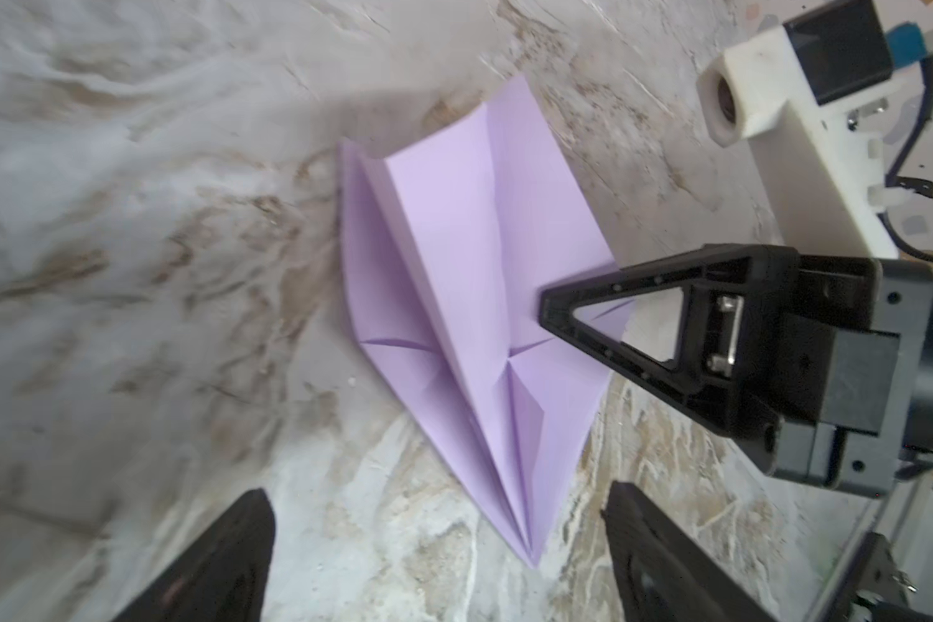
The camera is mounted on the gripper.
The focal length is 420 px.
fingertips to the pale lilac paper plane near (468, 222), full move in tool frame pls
0.013 m to the right, 0.030 m up, 0.097 m forward
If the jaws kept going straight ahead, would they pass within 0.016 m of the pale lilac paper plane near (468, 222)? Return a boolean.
false
